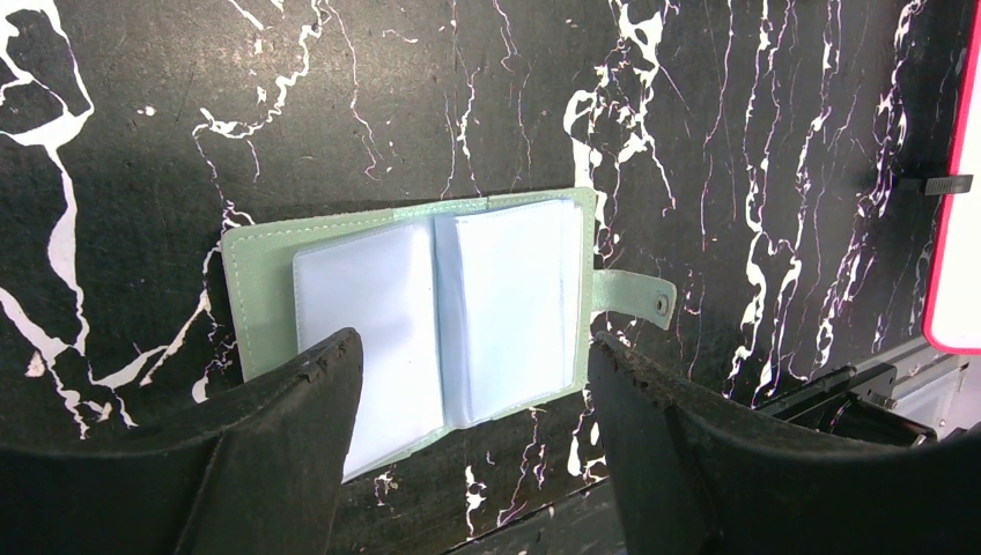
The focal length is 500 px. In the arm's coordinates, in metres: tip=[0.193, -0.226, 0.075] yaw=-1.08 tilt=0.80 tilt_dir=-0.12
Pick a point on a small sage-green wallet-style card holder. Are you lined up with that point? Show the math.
Small sage-green wallet-style card holder: at (464, 286)
Where the gripper would land if lowered vertically: (405, 299)
Offset right in the picture ≈ 0.023 m
Offset up in the picture ≈ 0.003 m
Picture right, in the arm's axes = (cos(yaw), sin(yaw)) = (cos(-1.08), sin(-1.08)) = (0.471, -0.882)
Picture up, in the arm's axes = (-sin(yaw), cos(yaw)) = (0.882, 0.471)
Move = offset right × picture right + offset up × picture up = 0.023 × (0.471, -0.882) + 0.003 × (0.882, 0.471) = (0.013, -0.019) m
Goal = tip + move = (0.193, -0.226) + (0.013, -0.019) = (0.206, -0.245) m
Length of the move = √(0.013² + (-0.019)²) = 0.023 m
Lined up (within 0.02 m)? 0.023 ≥ 0.02, so no
